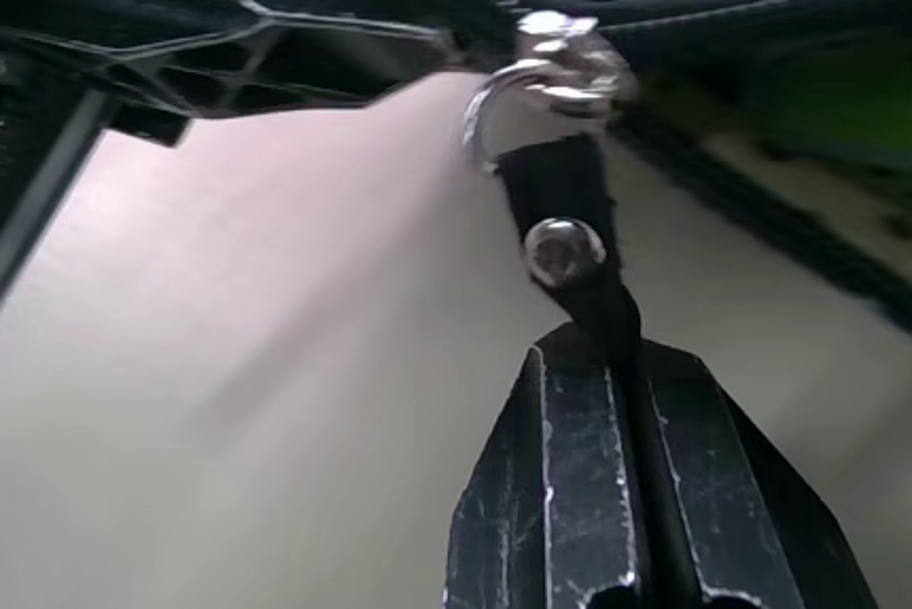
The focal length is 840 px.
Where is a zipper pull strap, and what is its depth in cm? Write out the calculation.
Pixel: (580, 232)
Opposite edges: (545, 146), (591, 336)
Span in pixels = sqrt((591 - 545)^2 + (336 - 146)^2) = 195 px
Physical span ≈ 2.0 cm
Distance = focal length * physical span / span in pixels = 840 * 2.0 / 195 = 8.6 cm
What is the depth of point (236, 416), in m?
0.167
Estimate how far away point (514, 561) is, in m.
0.062
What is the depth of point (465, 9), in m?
0.089
